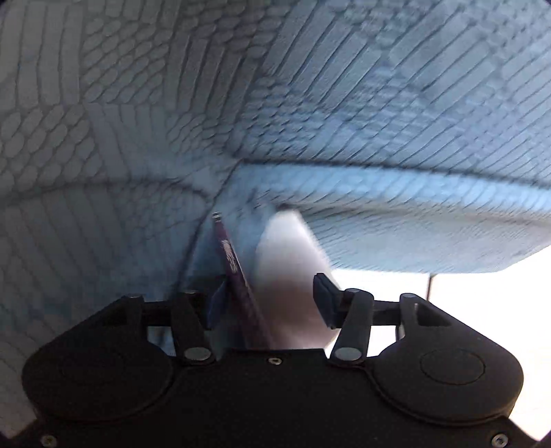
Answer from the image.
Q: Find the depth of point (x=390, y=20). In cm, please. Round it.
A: Its depth is about 11 cm.
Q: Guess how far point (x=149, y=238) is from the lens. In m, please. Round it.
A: The camera is 0.17 m from point (x=149, y=238).
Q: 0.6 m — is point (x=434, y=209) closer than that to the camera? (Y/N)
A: Y
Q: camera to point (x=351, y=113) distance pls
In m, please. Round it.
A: 0.18 m from the camera.
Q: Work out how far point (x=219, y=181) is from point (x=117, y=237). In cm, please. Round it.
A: About 11 cm.
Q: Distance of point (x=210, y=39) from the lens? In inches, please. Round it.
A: Around 5 in.
